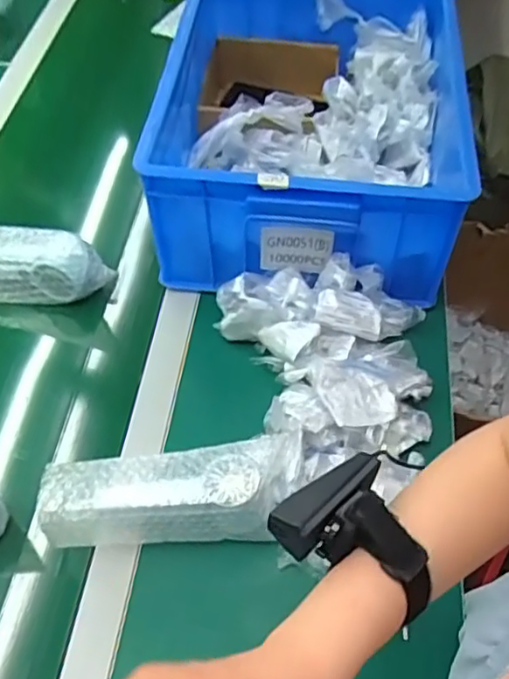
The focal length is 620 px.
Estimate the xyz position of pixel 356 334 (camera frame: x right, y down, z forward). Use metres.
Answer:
(0.106, -0.002, 0.652)

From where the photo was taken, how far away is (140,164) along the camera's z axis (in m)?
0.66

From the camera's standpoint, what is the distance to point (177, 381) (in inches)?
31.14

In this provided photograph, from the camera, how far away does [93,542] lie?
0.54 metres

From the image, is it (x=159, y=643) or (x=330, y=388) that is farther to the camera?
(x=330, y=388)

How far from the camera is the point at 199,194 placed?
2.193 feet

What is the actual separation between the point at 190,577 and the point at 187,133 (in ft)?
1.86

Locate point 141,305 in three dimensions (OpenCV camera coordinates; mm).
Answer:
(-133, -35, 760)

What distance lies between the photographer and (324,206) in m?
0.65

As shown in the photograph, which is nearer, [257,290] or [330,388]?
[330,388]

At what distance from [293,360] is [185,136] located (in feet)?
1.18

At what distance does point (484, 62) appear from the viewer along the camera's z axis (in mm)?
1719

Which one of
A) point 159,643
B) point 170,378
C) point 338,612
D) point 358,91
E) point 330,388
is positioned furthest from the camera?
point 358,91

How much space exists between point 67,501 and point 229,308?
0.30m

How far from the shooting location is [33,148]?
1.54m

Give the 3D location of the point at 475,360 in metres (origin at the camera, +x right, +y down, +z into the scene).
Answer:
(0.526, 0.055, 1.470)

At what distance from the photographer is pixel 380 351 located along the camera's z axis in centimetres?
63.3

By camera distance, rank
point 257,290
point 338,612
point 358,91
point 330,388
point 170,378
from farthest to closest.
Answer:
point 358,91 → point 170,378 → point 257,290 → point 330,388 → point 338,612

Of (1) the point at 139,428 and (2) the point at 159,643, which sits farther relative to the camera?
(1) the point at 139,428

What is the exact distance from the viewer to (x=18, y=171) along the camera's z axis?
1.56 metres

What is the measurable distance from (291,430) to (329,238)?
23.4cm

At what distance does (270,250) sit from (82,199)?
1.06 metres

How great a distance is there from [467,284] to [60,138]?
0.98 m
